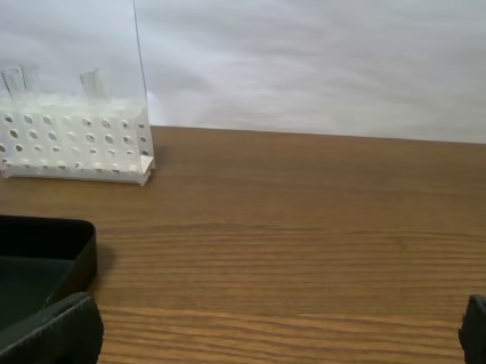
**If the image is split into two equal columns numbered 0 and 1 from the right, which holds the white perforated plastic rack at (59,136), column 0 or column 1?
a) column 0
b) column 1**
b)

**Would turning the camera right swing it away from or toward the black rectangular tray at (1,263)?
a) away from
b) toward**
a)

